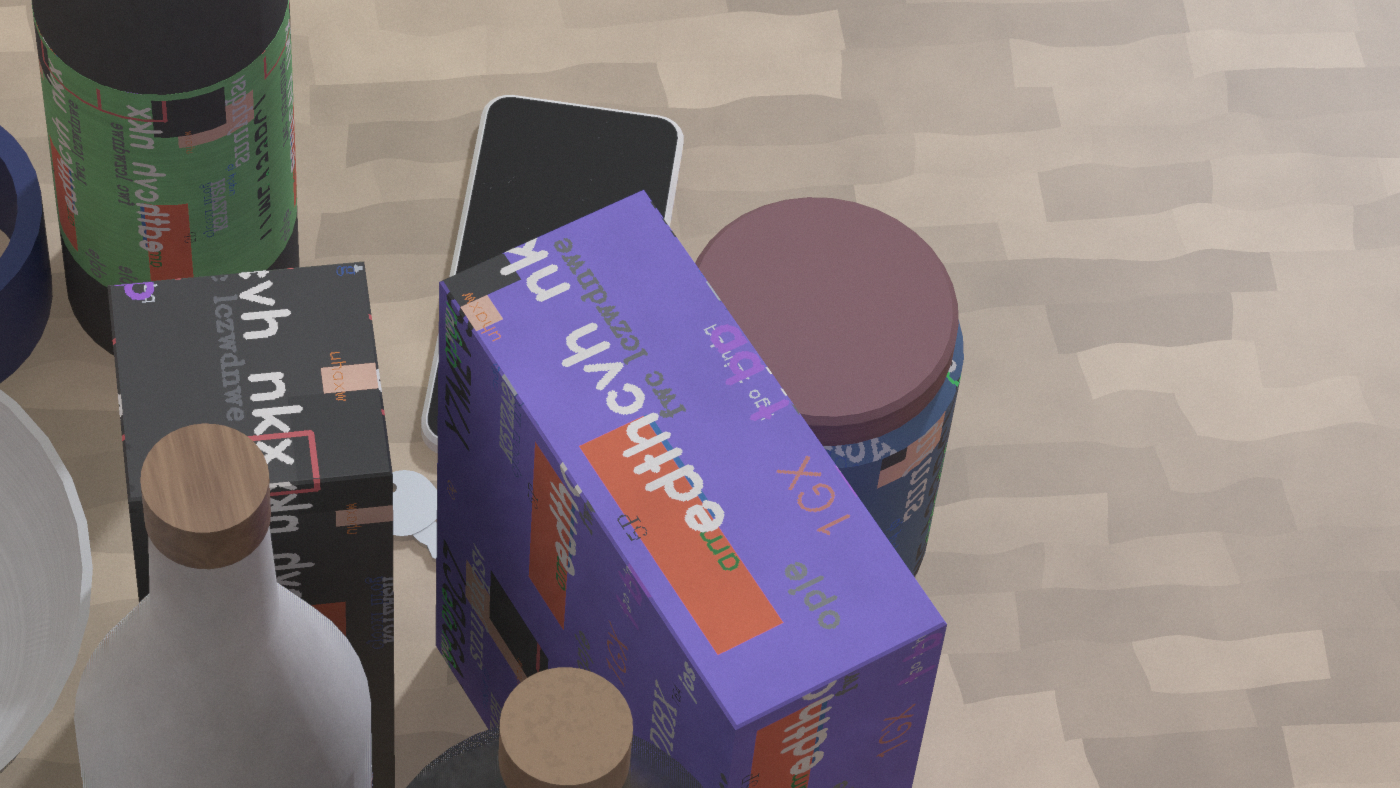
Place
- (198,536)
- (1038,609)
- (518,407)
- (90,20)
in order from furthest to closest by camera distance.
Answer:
1. (1038,609)
2. (90,20)
3. (518,407)
4. (198,536)

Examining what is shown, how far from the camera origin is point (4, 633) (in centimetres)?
129.6

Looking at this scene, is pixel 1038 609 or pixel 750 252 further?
pixel 1038 609

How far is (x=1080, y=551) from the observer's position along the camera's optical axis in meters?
1.35

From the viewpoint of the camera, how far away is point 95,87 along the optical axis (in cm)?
124.7

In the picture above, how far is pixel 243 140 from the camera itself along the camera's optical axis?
4.194 feet

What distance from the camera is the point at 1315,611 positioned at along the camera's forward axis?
134.6 cm

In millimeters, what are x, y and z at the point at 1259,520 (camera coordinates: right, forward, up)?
(179, 1363, -41)

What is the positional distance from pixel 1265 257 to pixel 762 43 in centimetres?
18.6

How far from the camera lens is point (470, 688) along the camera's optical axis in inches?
51.34

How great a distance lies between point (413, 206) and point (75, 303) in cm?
11.8

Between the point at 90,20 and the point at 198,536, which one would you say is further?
the point at 90,20

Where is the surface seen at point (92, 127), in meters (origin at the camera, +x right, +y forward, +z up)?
(-0.181, 1.266, 0.079)

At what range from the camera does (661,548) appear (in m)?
1.11

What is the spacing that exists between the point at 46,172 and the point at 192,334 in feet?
0.91

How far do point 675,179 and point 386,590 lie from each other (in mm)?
275

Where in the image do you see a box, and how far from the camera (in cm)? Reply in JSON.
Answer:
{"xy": [663, 520], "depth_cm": 111.3}

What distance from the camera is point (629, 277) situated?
1154 mm
